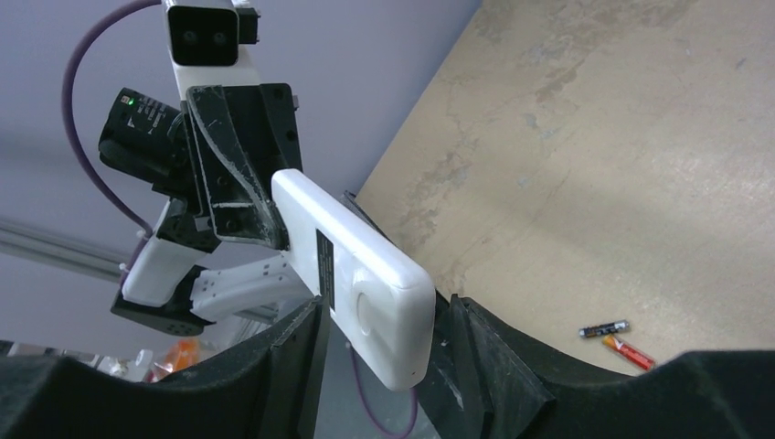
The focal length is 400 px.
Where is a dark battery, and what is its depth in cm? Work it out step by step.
Location: (617, 326)
Edges: (579, 334), (629, 324)
Span in pixels = sqrt((629 - 579)^2 + (334 - 324)^2) = 51 px
True span: about 4.4 cm
Distance from the camera = focal length * true span / span in pixels = 400 * 4.4 / 51 = 34.5 cm
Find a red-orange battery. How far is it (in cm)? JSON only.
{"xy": [625, 349], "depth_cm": 33.9}
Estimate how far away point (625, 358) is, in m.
0.344
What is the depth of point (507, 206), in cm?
50.5
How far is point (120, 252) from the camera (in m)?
0.696
